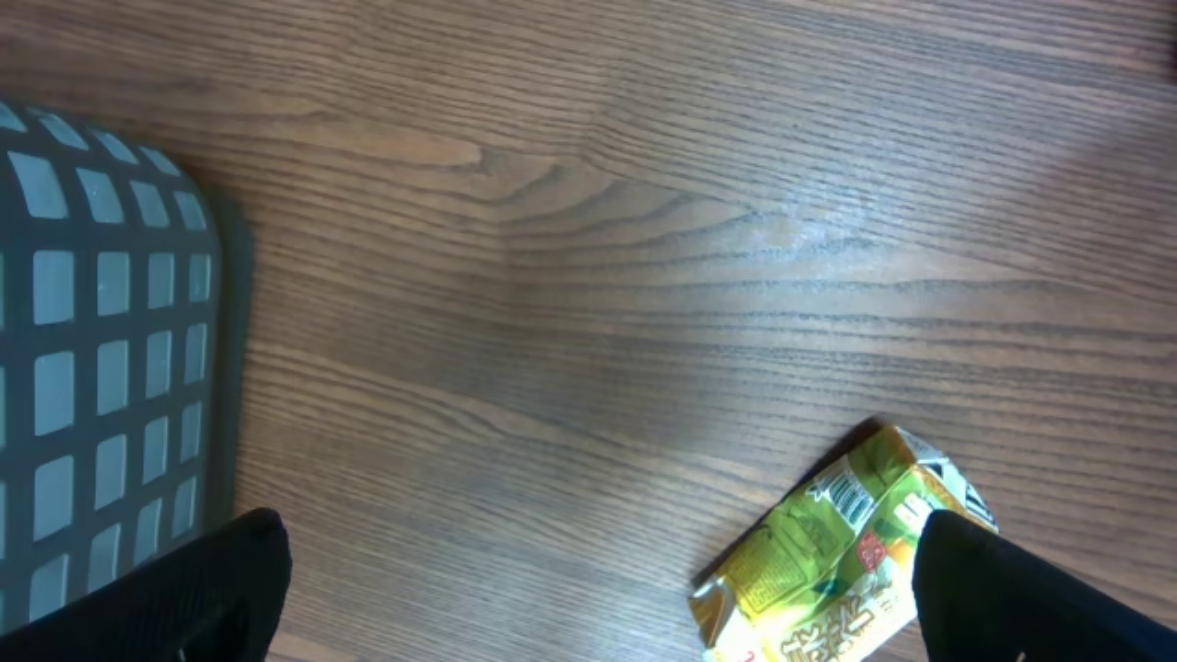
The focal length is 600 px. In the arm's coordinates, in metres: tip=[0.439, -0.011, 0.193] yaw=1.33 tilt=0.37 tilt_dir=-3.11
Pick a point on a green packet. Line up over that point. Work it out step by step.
Green packet: at (845, 554)
Spot straight below the gripper: (629, 359)
Offset right in the image ≈ 0.095 m
Offset up in the image ≈ -0.075 m
Image right, in the arm's axes = (cos(yaw), sin(yaw)) = (cos(1.33), sin(1.33)) = (0.238, 0.971)
Image up, in the arm's axes = (-sin(yaw), cos(yaw)) = (-0.971, 0.238)
Move = offset right × image right + offset up × image up = 0.095 × (0.238, 0.971) + (-0.075) × (-0.971, 0.238) = (0.095, 0.074) m
Goal = tip + move = (0.439, -0.011) + (0.095, 0.074) = (0.534, 0.063) m
Length of the move = √(0.095² + 0.074²) = 0.120 m
Lined up to begin with (within 0.02 m)? 0.120 ≥ 0.02, so no
